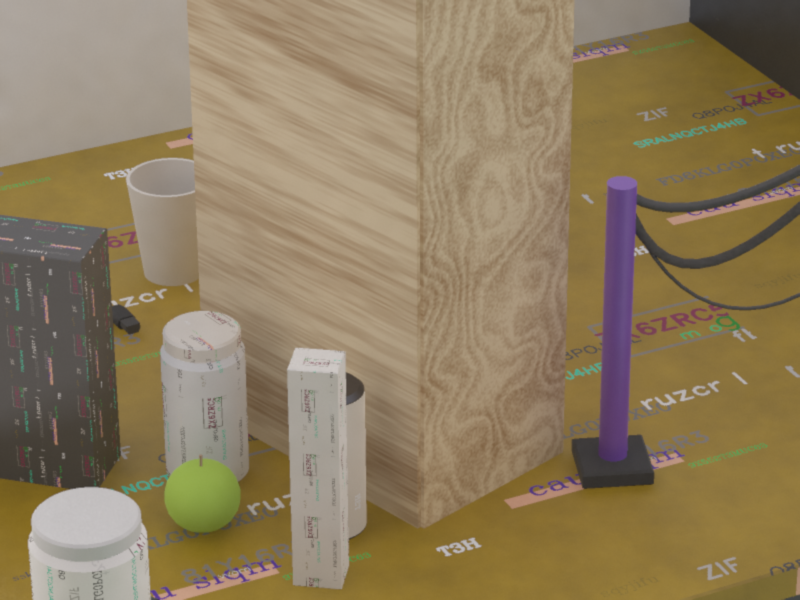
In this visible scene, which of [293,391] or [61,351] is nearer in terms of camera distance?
[293,391]

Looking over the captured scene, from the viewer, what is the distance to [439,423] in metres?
2.364

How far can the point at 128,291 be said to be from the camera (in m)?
2.745

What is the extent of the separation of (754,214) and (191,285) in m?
0.552

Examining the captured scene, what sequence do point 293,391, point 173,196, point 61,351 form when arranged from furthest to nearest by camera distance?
point 173,196, point 61,351, point 293,391

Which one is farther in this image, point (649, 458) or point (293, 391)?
point (649, 458)

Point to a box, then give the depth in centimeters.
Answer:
[318, 467], 227.1 centimeters

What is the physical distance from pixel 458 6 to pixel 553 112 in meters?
0.162

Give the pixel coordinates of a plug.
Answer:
(125, 319)

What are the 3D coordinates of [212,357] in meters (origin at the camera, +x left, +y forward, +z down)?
(0.150, 2.383, 0.046)

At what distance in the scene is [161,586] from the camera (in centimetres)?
232.9

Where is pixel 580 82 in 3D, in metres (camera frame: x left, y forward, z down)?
(-0.190, 3.135, -0.229)

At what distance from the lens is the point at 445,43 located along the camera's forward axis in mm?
2207

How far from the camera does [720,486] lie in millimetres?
2450

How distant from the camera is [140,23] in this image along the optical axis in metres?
2.968

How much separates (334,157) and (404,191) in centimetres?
7.8

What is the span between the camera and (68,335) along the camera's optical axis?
237.8 centimetres

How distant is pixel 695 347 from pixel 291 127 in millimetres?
502

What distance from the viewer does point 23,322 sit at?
2.383 metres
